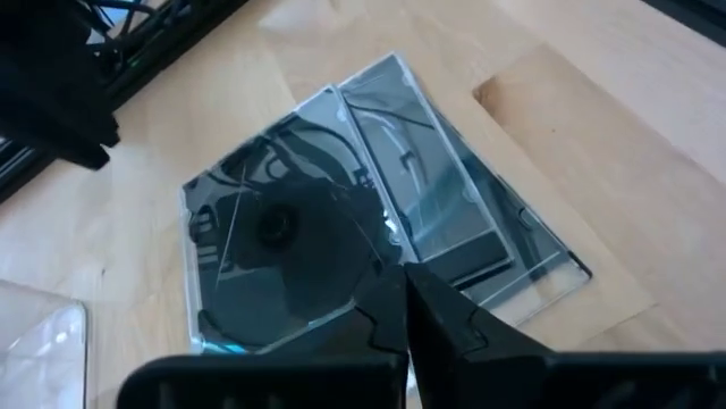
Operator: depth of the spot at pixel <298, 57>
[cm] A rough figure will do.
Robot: 28
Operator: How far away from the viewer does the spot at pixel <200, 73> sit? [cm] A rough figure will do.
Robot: 34
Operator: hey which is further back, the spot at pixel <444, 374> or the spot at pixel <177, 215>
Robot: spot at pixel <177, 215>
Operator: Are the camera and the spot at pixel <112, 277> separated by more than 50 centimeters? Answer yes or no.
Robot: no
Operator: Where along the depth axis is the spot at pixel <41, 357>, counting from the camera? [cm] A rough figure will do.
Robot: 27
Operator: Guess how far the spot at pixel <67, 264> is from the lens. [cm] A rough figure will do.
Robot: 31
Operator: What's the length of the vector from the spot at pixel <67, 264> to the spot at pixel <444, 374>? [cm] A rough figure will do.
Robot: 36
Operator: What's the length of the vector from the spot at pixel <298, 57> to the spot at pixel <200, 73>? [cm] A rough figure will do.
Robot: 12
